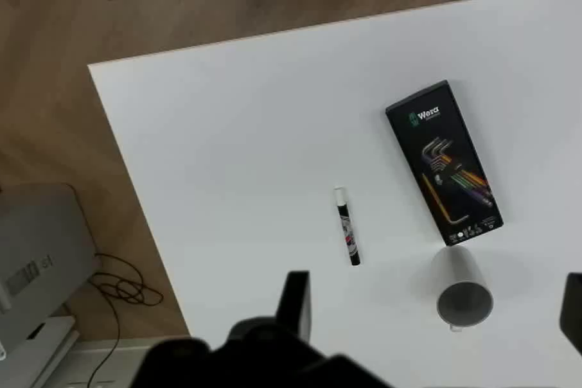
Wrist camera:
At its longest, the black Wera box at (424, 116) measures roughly 25 centimeters.
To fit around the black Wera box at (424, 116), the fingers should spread 10 centimeters.
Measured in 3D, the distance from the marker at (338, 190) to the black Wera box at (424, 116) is 19 centimeters.
